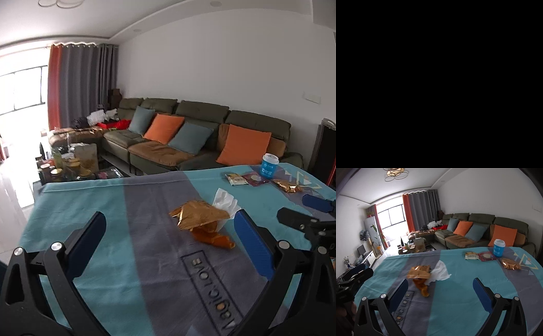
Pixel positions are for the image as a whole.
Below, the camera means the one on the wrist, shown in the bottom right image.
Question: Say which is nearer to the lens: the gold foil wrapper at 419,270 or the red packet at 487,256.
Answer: The closer one is the gold foil wrapper.

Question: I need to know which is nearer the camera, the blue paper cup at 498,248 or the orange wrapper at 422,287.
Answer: The orange wrapper sits closer.

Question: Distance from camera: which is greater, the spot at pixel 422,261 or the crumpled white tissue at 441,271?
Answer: The spot at pixel 422,261, it's more distant.

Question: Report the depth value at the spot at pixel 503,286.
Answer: I'd say 17 cm.

